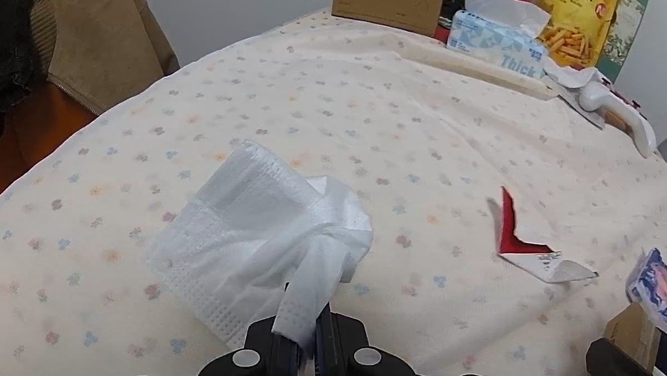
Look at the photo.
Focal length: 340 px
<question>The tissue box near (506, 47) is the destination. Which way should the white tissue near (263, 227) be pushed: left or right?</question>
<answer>right</answer>
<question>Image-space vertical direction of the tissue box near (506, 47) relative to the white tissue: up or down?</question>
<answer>up</answer>
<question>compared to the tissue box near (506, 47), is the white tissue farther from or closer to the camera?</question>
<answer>closer</answer>
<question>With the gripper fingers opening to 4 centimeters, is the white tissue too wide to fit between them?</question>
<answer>yes</answer>
